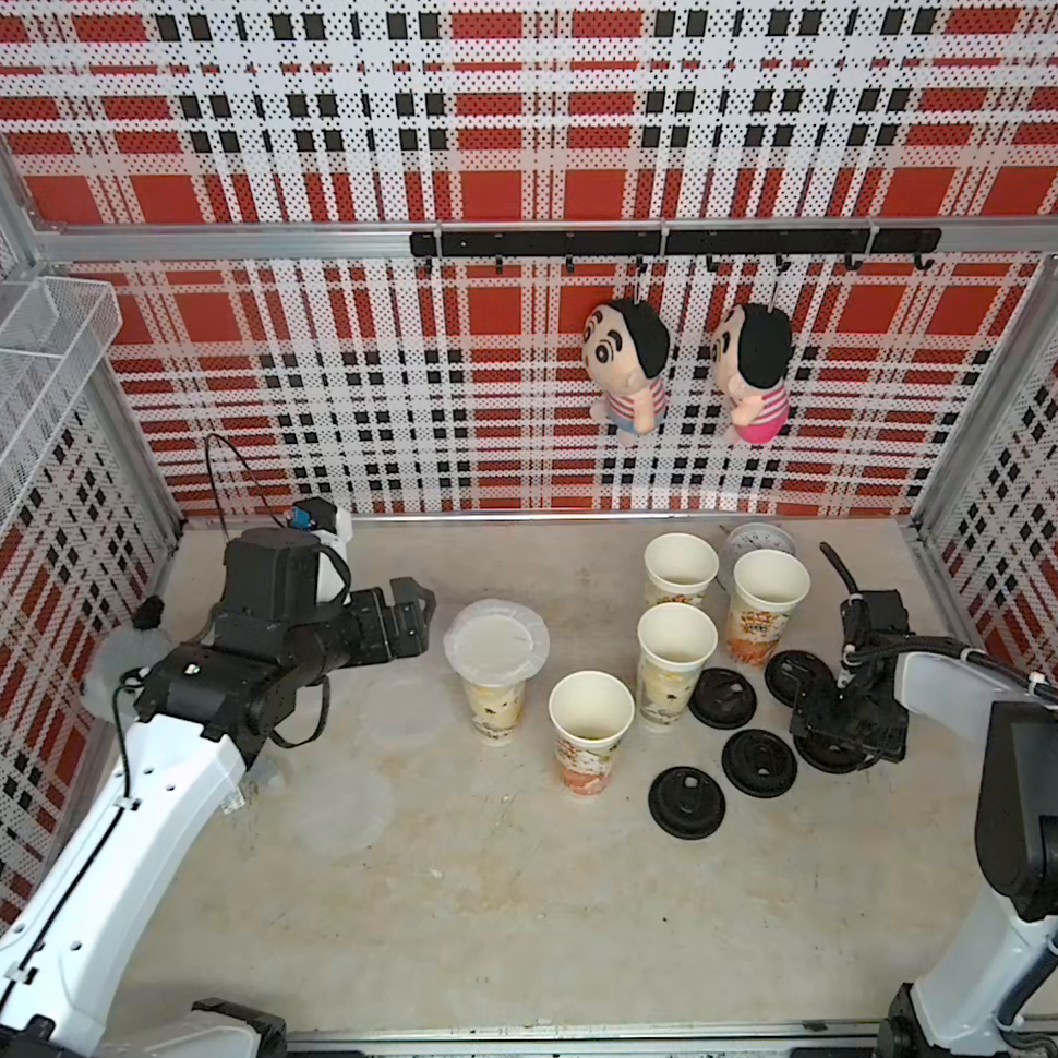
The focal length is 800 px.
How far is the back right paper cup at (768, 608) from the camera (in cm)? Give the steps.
Real span ≈ 15.2 cm
Edge pixels: (761, 666), (775, 549)
Apparent span = sqrt((775 - 761)^2 + (666 - 549)^2) = 118 px
Depth = focal length * real span / apparent span = 800 * 15.2 / 118 = 103.1 cm
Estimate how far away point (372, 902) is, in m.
0.875
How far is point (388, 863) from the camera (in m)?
0.903
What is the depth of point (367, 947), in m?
0.843
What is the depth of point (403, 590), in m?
0.683
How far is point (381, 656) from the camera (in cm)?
67.3
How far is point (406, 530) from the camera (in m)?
1.284
